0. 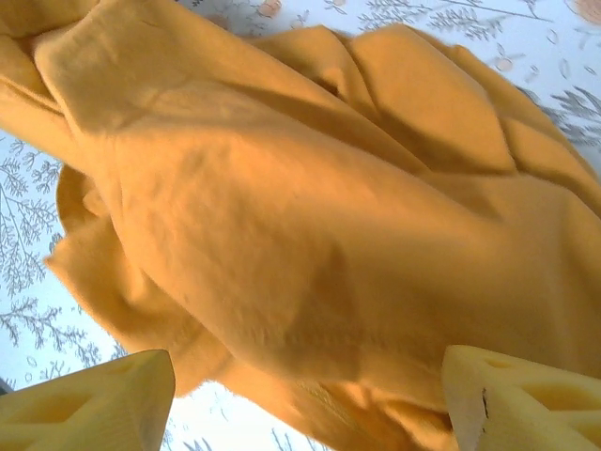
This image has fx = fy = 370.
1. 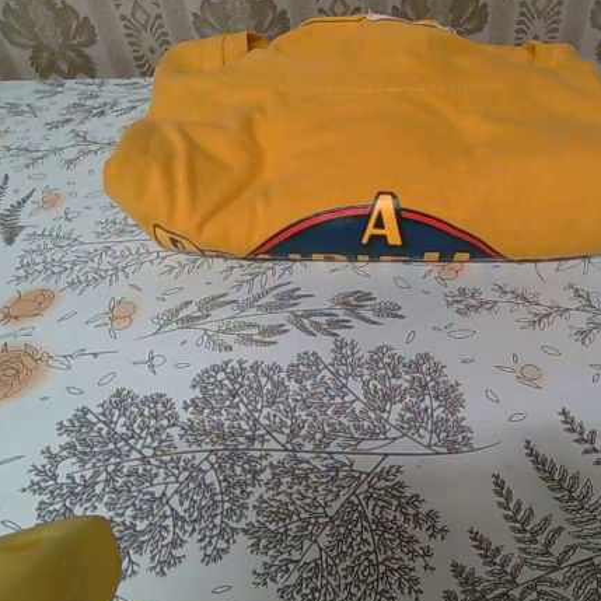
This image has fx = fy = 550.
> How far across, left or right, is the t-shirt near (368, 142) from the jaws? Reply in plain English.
0.7 centimeters to the left, more or less.
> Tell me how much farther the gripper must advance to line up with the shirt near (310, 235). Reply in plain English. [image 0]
The shirt near (310, 235) is 4.3 centimeters ahead.
